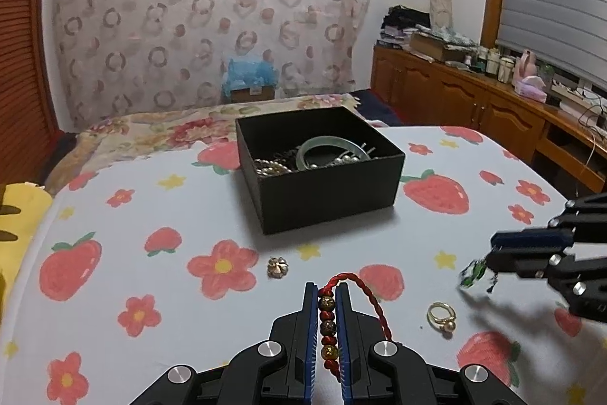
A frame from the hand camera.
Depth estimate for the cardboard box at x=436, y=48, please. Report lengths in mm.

1478 mm

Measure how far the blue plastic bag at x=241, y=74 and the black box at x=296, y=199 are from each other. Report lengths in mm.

1959 mm

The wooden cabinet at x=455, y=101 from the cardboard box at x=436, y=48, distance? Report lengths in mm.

374 mm

